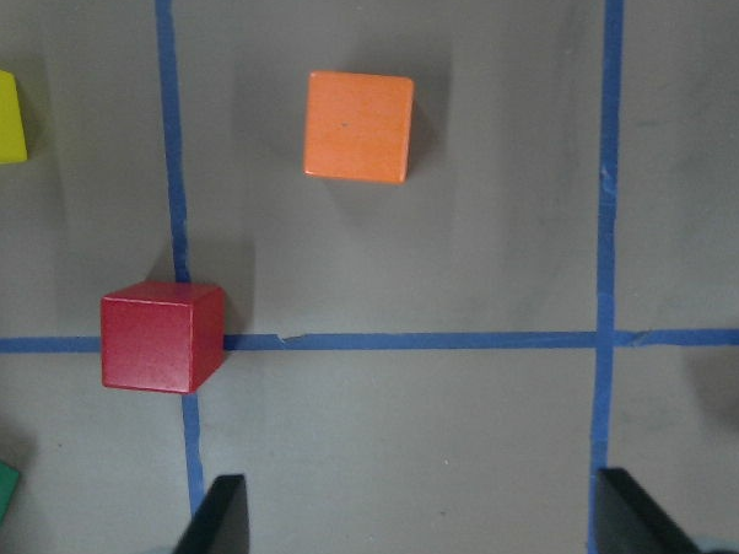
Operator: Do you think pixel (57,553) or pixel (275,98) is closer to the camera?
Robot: Pixel (275,98)
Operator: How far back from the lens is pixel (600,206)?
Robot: Approximately 31.4 cm
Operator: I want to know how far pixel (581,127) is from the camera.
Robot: Approximately 30.8 cm
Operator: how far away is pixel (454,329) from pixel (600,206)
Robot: Approximately 10.6 cm
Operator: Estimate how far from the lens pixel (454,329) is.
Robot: Approximately 33.1 cm
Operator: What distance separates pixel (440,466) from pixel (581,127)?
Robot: Approximately 21.2 cm
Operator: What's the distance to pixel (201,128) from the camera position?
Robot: Approximately 32.0 cm
